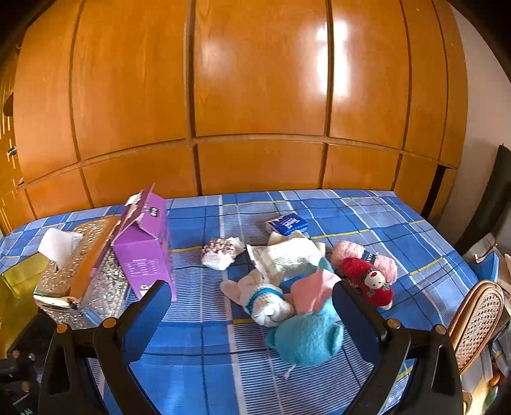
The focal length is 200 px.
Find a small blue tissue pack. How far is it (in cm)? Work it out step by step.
Pixel: (289, 223)
Edge pixels: (267, 227), (307, 223)
Apparent size = √((307 - 267)² + (227 - 223)²) = 40 px
Physical size ≈ 8.5 cm
Depth = focal length · physical size / apparent size = 200 · 8.5 / 40 = 42.5 cm
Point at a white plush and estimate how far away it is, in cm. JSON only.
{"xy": [265, 300], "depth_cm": 21.0}
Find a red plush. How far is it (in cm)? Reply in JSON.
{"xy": [367, 281], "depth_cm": 24.8}
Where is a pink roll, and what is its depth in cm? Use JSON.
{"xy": [351, 252], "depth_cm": 30.1}
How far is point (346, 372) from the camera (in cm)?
16.5
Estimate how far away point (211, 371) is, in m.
0.174
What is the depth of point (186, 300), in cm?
26.2
